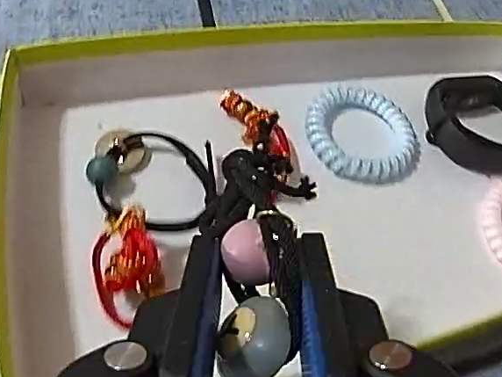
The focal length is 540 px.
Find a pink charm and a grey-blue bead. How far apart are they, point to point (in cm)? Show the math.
Pink charm: at (245, 254), depth ≈ 11.0 cm
Grey-blue bead: at (254, 337), depth ≈ 9.6 cm
Offset across the image ≈ 1.3 cm
Depth offset = 11.0 − 9.6 = 1.4 cm
Distance = √(offset across the image² + depth offset²) = √(1.3² + 1.4²) = 1.9 cm
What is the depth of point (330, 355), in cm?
7.6
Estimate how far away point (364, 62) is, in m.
0.27
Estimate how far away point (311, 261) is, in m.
0.10
